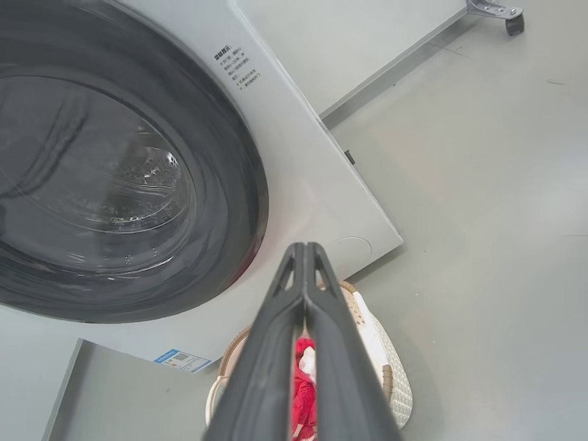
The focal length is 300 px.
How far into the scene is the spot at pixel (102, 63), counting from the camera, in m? 0.333m.
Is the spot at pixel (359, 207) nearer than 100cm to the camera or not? Yes.
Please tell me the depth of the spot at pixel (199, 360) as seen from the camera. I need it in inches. 27.4in.
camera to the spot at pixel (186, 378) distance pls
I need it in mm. 800mm.
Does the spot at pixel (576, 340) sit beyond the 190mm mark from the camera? Yes.
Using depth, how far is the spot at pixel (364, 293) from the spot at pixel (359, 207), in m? 0.200m.
